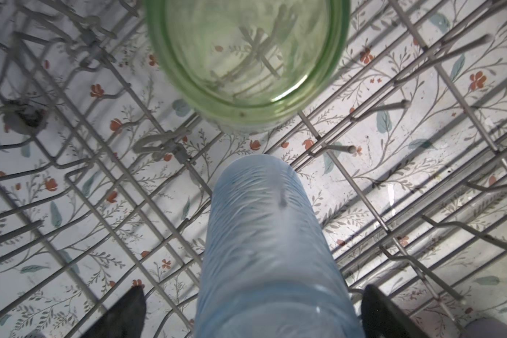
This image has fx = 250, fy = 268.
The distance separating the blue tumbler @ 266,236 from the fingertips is 27 millimeters.
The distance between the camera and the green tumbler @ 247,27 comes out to 73 millimeters.
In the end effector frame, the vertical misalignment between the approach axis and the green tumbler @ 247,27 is 88 millimeters up.
